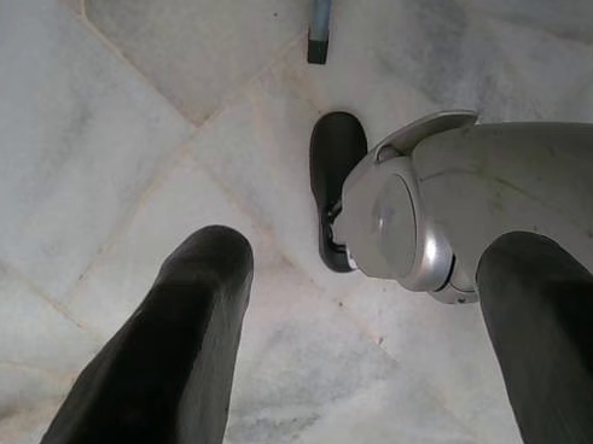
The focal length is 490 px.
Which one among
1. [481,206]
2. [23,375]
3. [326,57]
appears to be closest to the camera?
[481,206]

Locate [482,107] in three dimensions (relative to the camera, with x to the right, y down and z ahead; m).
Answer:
(0.227, -0.139, 0.586)

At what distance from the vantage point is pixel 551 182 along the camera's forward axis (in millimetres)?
158

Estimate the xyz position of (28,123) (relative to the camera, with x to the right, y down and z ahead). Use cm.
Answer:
(-30.6, -11.2, 57.8)

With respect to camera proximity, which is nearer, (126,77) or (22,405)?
(126,77)

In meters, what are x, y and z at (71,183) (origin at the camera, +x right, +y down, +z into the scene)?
(-0.265, -0.044, 0.594)

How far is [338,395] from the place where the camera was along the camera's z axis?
25.70 inches

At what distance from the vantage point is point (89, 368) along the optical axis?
67mm

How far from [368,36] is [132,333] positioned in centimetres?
55.9

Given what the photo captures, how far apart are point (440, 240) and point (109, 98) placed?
46.6 cm

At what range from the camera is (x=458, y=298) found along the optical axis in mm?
260

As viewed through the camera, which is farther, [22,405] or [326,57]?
[22,405]

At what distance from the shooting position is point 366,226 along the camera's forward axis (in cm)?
33.5

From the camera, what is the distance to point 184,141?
585mm

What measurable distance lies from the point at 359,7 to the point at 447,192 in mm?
412

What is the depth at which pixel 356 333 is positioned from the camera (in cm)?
63.4

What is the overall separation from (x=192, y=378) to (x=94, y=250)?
59.5cm

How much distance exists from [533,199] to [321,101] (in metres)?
0.439

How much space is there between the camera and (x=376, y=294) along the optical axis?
0.623 metres

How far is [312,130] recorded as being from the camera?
0.586 metres

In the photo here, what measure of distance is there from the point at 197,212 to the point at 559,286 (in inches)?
21.75

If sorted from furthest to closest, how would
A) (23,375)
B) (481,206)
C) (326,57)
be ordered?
(23,375) → (326,57) → (481,206)
